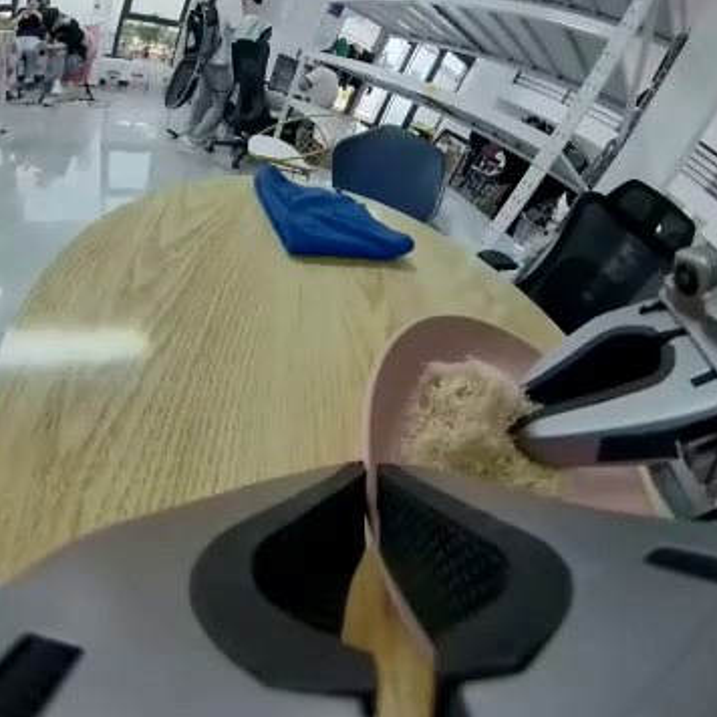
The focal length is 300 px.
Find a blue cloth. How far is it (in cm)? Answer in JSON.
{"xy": [317, 220], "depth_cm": 29.3}
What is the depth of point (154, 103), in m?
2.792
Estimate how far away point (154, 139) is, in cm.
211.7
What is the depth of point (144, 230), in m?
0.189
